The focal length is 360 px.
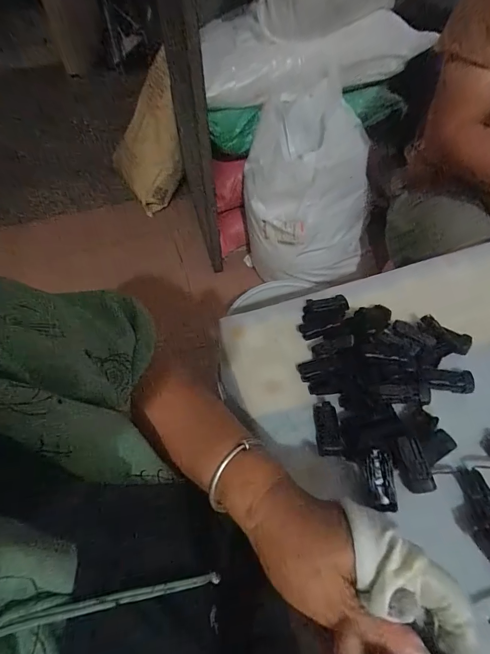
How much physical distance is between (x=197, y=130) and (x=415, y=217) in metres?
0.802

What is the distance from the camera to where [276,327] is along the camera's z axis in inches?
16.32

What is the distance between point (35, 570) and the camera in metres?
0.165

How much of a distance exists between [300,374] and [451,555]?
0.192 meters

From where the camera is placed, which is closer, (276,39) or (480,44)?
(480,44)

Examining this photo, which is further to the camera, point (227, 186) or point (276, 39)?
point (227, 186)

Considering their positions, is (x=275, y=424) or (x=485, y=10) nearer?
(x=275, y=424)

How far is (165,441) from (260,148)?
968 mm

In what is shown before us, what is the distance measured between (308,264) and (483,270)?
587mm

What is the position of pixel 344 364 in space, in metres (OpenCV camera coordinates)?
(0.102, 0.038, 0.365)

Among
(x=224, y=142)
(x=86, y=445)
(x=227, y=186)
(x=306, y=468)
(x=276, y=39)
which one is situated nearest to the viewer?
(x=86, y=445)

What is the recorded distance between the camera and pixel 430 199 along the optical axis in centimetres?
75.7

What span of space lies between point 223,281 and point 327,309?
89.9cm

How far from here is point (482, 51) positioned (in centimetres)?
54.3

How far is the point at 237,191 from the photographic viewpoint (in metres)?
1.171

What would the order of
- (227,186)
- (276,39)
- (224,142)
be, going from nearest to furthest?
(276,39) → (224,142) → (227,186)

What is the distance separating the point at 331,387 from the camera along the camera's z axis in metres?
0.361

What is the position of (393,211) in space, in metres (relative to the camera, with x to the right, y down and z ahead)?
(0.339, -0.263, 0.811)

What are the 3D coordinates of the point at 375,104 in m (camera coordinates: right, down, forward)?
(0.381, -0.646, 1.036)

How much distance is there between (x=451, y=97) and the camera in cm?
61.2

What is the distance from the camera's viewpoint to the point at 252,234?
1.041 metres

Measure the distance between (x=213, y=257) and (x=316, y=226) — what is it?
47.1 centimetres

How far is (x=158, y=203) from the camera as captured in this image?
1.410m
